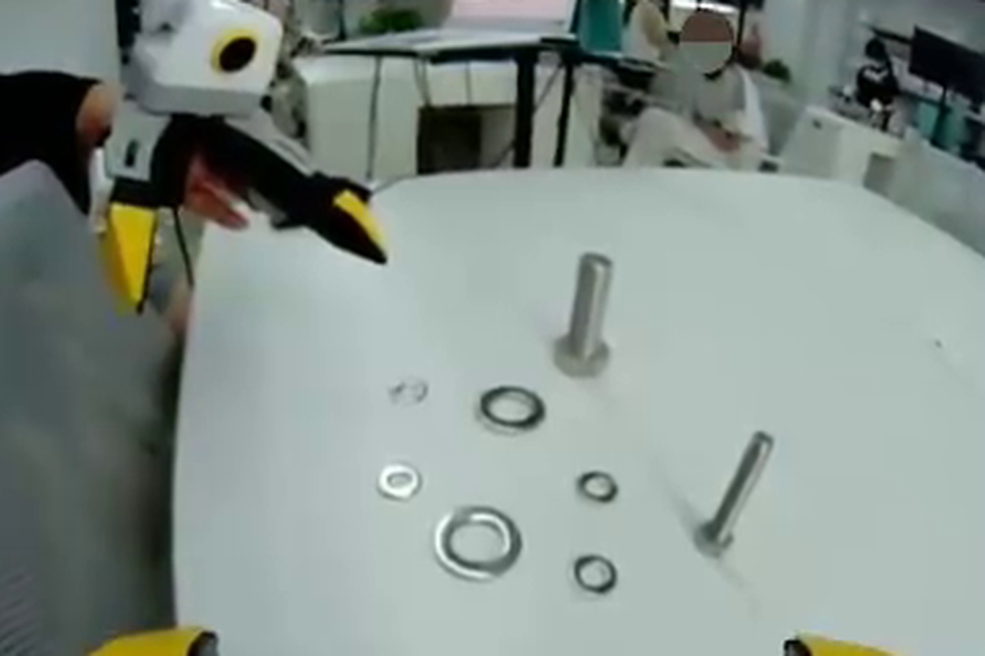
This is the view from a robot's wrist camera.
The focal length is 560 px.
From the image, the width of the washer at (471, 518) is estimated at 0.04 m.
